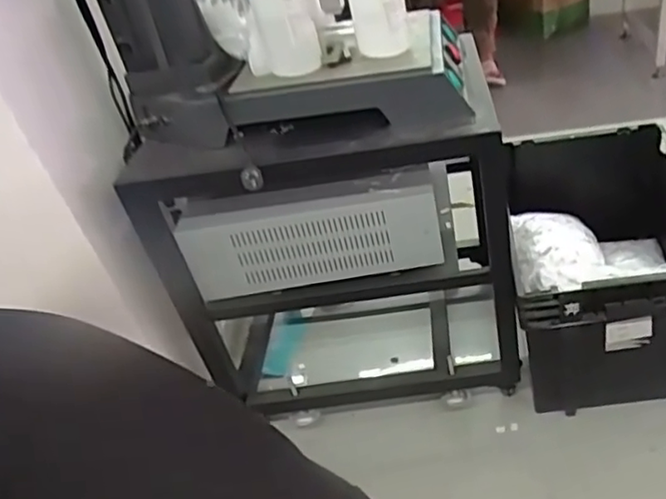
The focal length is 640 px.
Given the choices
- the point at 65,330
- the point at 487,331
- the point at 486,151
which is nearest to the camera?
the point at 65,330

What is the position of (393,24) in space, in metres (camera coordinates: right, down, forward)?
(0.115, -0.382, 1.156)

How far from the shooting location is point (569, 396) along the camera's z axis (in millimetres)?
1315

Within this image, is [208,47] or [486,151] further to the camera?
[208,47]

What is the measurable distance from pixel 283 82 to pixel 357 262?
346 millimetres

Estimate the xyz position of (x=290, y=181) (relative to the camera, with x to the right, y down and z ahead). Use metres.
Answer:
(-0.063, -0.114, 1.187)

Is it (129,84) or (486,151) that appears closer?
(486,151)

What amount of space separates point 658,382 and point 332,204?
78.4 centimetres

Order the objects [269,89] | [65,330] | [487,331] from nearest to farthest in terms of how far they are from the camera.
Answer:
[65,330], [269,89], [487,331]

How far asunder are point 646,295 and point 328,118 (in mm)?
673

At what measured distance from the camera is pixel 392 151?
3.592 feet

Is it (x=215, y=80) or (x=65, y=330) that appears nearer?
(x=65, y=330)

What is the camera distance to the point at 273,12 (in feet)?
3.78

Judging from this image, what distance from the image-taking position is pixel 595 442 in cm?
125.8

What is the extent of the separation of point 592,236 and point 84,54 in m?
1.14

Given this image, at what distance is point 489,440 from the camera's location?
1.36 metres

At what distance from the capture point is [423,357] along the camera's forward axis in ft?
5.34

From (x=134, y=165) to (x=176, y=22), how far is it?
277mm

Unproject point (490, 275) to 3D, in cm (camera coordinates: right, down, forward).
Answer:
(31.3, 5.1, 122.8)

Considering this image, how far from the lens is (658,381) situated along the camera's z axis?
1.26 metres

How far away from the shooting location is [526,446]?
1.33 m

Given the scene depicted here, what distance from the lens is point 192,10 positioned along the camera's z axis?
4.024 ft

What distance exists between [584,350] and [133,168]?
0.95m
